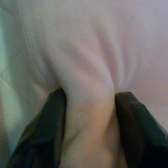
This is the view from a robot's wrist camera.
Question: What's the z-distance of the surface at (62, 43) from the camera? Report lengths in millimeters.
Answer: 83 mm

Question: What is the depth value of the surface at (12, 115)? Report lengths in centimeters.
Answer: 12.5 cm

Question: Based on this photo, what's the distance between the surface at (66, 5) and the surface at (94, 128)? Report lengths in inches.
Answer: 3.0 in

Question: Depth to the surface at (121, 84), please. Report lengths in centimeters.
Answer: 9.9 cm

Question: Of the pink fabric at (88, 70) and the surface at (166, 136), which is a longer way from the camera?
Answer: The pink fabric at (88, 70)

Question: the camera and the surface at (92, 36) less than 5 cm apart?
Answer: No

